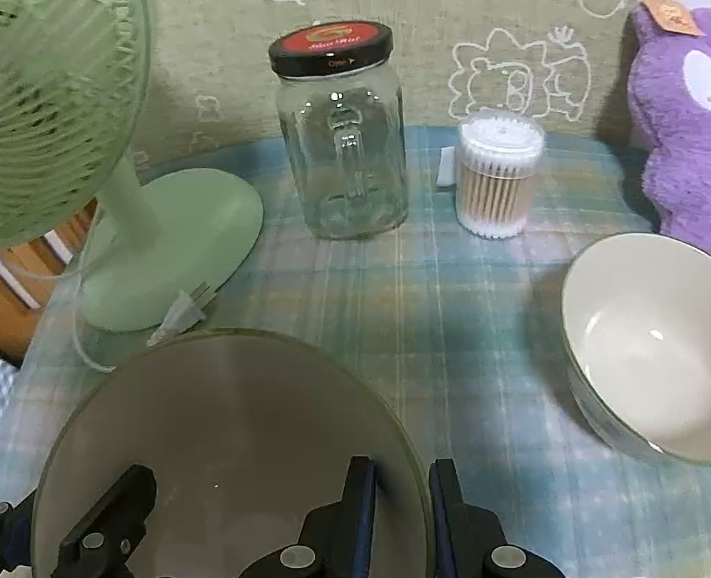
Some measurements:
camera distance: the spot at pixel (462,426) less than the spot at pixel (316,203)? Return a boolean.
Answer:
True
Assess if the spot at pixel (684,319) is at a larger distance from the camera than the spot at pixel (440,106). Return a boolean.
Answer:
False
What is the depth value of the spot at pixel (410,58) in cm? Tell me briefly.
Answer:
The spot at pixel (410,58) sits about 33.1 centimetres away.
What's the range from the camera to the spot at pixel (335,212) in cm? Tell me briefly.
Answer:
Looks like 28.7 centimetres.
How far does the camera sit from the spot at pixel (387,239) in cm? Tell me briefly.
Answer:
Around 30.7 centimetres.
